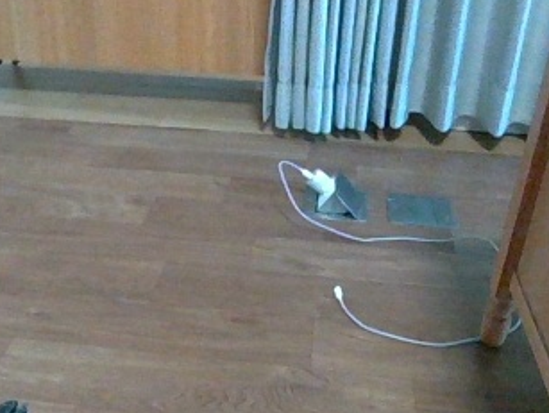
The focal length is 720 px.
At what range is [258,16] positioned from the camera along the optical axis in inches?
66.50

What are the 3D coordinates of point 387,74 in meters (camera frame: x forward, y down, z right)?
(1.631, -0.289, 0.248)

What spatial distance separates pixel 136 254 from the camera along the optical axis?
3.896ft

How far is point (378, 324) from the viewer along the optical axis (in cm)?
105.2

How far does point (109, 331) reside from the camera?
1.004 metres

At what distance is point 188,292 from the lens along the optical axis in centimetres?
110.0

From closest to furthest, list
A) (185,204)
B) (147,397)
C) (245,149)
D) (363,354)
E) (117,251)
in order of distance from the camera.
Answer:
(147,397)
(363,354)
(117,251)
(185,204)
(245,149)

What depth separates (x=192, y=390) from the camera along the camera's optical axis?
0.904m

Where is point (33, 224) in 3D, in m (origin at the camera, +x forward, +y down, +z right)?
(1.260, 0.032, -0.429)

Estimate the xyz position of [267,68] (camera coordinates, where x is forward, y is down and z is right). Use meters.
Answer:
(1.630, -0.302, -0.017)

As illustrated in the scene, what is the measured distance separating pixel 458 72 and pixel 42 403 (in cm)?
119.2

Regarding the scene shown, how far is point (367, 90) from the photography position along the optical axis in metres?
1.640

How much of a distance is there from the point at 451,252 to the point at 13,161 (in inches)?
35.27

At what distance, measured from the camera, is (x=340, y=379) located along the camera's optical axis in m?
0.941

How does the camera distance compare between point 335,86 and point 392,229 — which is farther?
point 335,86

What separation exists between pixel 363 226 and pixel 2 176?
28.29 inches

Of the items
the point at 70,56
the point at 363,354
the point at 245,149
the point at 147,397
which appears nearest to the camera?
the point at 147,397

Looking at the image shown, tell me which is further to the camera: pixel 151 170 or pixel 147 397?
pixel 151 170

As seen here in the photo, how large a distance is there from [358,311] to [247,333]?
7.07 inches

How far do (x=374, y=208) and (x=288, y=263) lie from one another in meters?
0.274

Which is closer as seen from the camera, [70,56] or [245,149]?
[245,149]

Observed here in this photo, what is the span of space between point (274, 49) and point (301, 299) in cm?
69.5

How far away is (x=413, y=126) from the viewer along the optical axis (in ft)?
5.821
